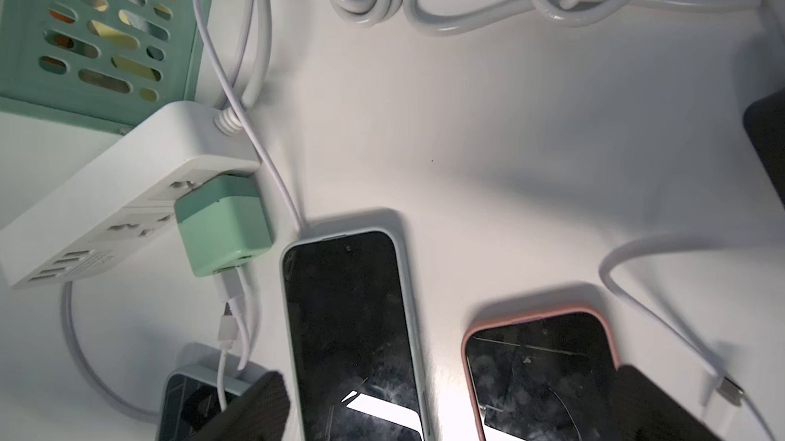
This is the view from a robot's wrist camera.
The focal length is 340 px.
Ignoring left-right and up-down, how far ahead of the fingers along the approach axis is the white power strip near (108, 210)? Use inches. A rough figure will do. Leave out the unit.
4
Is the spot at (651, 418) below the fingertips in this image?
yes
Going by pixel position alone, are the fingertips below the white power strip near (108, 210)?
yes
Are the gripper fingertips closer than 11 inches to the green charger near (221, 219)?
yes
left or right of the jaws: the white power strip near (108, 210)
left
